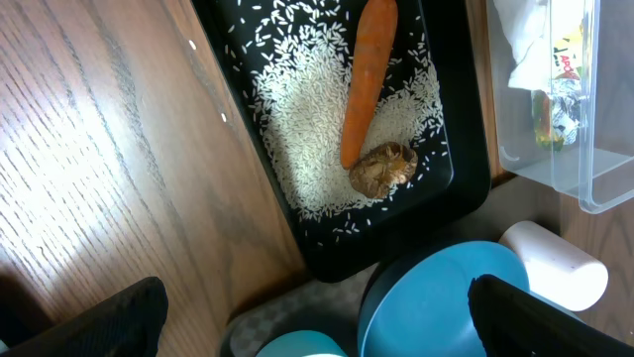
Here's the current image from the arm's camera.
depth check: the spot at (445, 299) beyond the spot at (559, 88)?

Yes

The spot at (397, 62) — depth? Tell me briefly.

I'd say 10.8 inches.

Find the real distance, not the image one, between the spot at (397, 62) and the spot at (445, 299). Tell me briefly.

Roughly 10.9 inches in a straight line.

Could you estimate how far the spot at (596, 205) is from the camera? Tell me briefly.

That's 10.4 inches.

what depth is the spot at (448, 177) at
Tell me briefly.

13.0 inches.

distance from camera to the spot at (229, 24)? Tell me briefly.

Roughly 8.9 inches.

